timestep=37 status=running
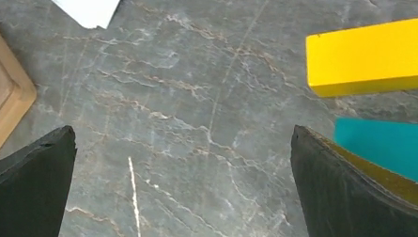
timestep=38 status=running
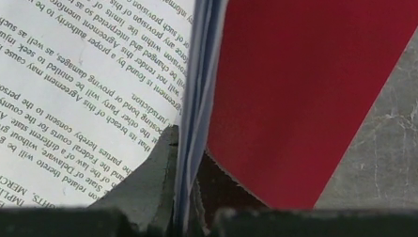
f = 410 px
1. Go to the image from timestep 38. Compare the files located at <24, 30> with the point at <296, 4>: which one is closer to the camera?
the files located at <24, 30>
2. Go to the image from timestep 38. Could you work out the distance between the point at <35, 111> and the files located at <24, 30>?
32 mm
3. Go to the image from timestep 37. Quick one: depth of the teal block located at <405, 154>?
167 mm
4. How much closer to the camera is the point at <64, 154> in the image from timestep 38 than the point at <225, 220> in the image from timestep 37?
61 mm
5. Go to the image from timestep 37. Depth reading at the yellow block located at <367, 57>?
179 mm
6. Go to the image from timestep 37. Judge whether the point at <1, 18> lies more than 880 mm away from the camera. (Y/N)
N
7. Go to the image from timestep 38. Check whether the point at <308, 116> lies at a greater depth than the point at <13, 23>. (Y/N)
Y
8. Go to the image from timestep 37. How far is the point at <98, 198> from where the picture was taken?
265 mm
